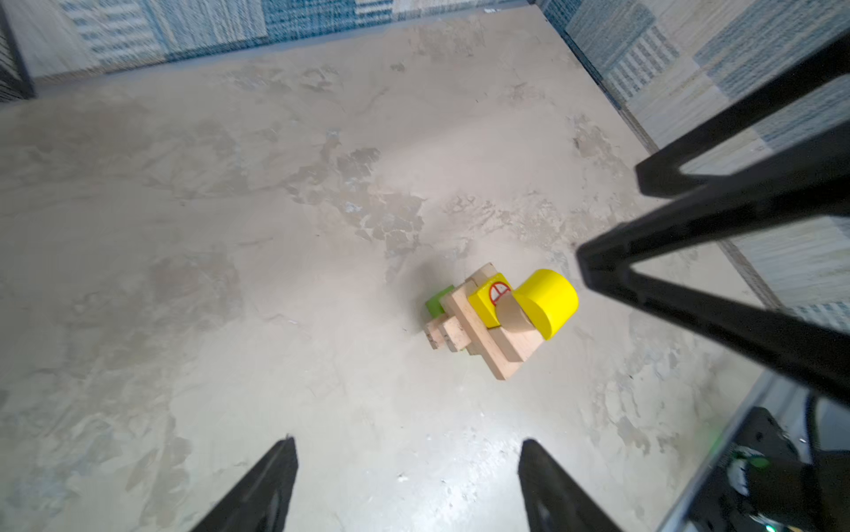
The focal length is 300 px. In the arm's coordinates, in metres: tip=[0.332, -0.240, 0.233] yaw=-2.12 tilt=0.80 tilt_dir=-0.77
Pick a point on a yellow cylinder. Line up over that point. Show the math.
Yellow cylinder: at (547, 302)
Where the gripper would land: (356, 380)
Error right in the picture ≈ 0.104 m
Error up in the picture ≈ 0.051 m
Picture right, in the arm's axes = (cos(yaw), sin(yaw)) = (cos(-2.12), sin(-2.12)) = (-0.522, -0.853)
Picture up, in the arm's axes = (-sin(yaw), cos(yaw)) = (0.853, -0.522)
Move = error right * picture right + error up * picture up = 0.104 * (-0.522, -0.853) + 0.051 * (0.853, -0.522) = (-0.011, -0.115) m
Target = tip + move = (0.332, -0.240) + (-0.011, -0.115) = (0.321, -0.355) m
Length of the move = sqrt((-0.011)^2 + (-0.115)^2) = 0.116 m
Lined up already (within 0.02 m)? 0.116 >= 0.02, so no
